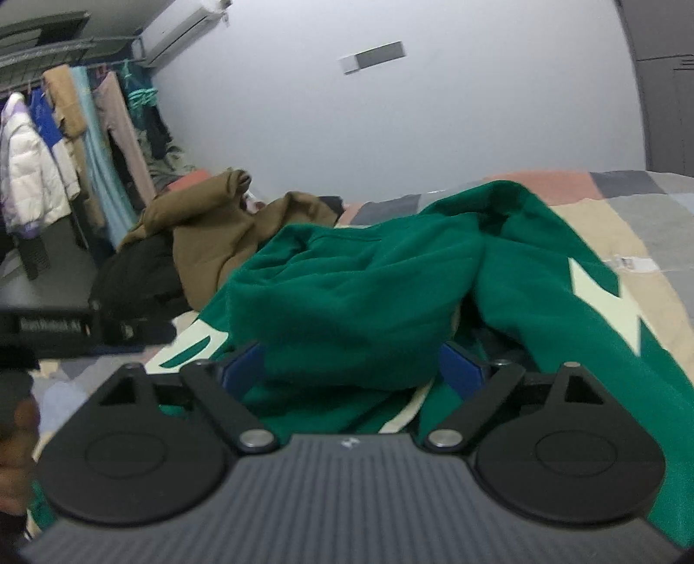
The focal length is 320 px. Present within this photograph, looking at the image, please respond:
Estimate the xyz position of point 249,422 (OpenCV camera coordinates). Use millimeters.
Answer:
(-21, 33, 61)

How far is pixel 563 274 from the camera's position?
1.018 feet

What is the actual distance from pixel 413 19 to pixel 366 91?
0.492 meters

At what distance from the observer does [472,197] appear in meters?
0.441

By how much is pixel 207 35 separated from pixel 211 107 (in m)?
0.552

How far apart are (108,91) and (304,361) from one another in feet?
6.438

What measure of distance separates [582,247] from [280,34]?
1920mm

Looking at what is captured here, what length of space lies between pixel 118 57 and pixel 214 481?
264.2cm

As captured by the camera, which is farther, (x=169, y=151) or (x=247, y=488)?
(x=169, y=151)

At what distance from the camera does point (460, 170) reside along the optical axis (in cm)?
159.9

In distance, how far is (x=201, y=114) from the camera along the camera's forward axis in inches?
75.47

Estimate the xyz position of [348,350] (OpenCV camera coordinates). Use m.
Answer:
(0.000, 0.060, 0.230)

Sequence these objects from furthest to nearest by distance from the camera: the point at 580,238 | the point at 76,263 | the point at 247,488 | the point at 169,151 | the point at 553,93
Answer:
the point at 169,151
the point at 76,263
the point at 553,93
the point at 580,238
the point at 247,488

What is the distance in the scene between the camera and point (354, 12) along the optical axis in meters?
1.329

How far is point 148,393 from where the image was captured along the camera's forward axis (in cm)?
6.8

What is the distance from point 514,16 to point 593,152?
32.10 inches

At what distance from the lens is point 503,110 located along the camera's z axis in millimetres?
1360

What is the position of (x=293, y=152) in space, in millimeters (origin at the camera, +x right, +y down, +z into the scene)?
(-336, -710, 1867)

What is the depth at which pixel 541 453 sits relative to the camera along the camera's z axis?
0.148ft

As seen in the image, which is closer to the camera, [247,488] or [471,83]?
[247,488]

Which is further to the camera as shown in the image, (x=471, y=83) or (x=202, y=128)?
(x=202, y=128)

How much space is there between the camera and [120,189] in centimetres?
141.7

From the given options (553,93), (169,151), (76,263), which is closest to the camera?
(553,93)
